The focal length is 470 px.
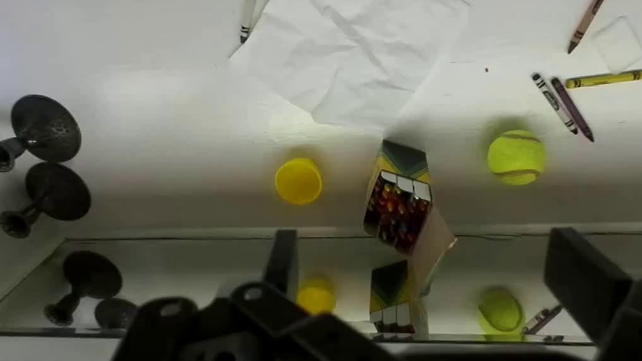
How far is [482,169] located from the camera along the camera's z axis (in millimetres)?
579

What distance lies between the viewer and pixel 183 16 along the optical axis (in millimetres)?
543

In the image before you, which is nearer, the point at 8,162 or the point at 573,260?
the point at 573,260

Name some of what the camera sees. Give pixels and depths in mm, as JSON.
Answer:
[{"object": "tennis ball", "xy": [516, 157], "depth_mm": 503}, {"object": "yellow cup", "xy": [298, 181], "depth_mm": 595}, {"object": "open crayon box", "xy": [400, 202], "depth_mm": 494}]

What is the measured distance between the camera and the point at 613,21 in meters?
0.482

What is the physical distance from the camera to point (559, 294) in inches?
5.86

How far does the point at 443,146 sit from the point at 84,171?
0.496 meters

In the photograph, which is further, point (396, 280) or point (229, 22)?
point (396, 280)

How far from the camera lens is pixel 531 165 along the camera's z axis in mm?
501

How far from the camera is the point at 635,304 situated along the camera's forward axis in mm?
107

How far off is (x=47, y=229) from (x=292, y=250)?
2.361 feet

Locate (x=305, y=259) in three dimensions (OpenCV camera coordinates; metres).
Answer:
(-0.022, 0.115, 0.674)

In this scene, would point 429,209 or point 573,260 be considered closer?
point 573,260

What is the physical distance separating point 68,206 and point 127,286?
0.147 meters

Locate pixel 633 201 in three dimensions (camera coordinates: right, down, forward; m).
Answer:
(0.392, 0.026, 0.572)

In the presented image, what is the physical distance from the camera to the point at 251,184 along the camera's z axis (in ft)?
2.092

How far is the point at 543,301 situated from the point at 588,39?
1.074 feet

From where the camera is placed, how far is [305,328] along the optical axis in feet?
0.308
